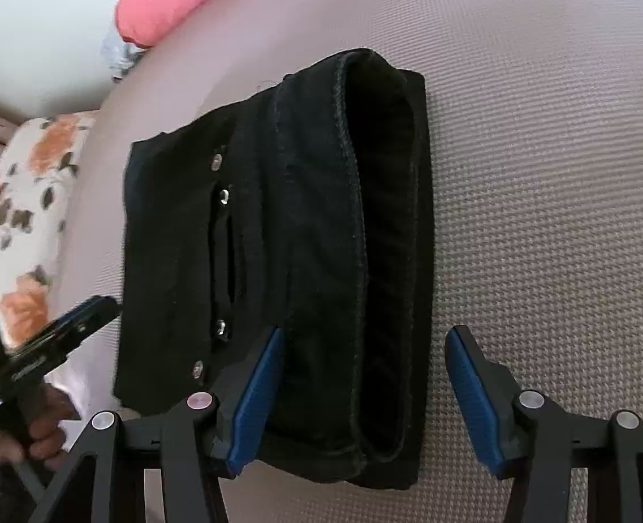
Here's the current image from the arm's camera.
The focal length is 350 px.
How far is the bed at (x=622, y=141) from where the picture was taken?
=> Estimated at 10.3 cm.
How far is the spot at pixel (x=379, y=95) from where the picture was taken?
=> Estimated at 13.1 cm.
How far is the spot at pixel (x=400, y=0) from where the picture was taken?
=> Estimated at 19.5 cm.
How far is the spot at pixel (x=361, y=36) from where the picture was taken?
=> Estimated at 20.8 cm.
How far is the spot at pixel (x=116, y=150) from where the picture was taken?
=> Estimated at 45.9 cm.
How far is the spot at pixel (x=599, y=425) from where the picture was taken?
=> Estimated at 5.8 cm.
